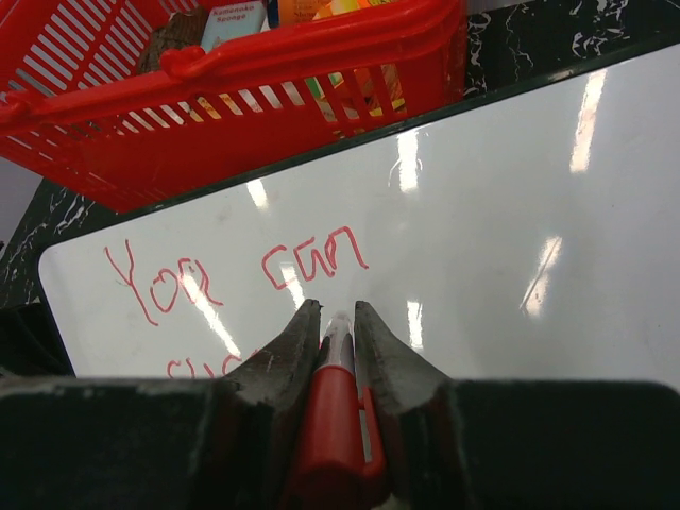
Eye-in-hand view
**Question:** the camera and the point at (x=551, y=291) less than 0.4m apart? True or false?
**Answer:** true

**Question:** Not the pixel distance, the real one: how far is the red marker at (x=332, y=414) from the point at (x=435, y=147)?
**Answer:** 0.162m

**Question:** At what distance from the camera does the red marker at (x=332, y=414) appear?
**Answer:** 0.078m

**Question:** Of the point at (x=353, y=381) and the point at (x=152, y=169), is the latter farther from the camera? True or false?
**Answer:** true

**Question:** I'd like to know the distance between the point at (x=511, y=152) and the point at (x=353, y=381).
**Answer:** 0.150m

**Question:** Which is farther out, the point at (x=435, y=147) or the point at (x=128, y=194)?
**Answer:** the point at (x=128, y=194)

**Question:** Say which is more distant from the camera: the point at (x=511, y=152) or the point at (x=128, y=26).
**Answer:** the point at (x=128, y=26)

